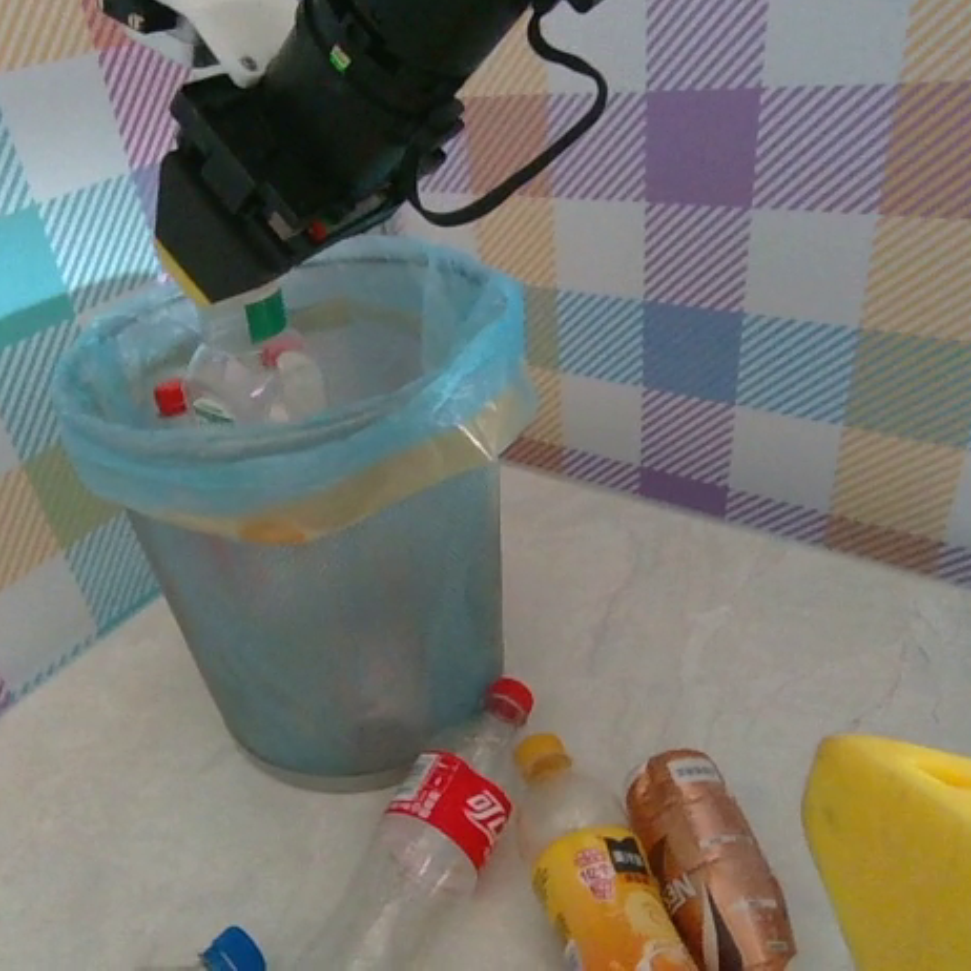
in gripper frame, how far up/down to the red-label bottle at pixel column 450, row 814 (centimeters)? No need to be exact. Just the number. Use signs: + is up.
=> -29
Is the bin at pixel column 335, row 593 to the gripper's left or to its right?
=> left
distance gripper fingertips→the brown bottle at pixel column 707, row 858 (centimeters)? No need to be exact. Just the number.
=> 39
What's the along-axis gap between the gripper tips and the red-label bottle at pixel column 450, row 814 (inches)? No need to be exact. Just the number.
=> 10
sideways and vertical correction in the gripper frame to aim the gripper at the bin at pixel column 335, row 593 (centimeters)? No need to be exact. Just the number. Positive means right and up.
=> -3, -18
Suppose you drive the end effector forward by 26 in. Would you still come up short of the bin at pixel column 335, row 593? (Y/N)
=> N
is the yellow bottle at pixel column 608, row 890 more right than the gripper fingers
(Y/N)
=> Y
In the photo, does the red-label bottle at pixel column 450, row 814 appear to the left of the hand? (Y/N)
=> N
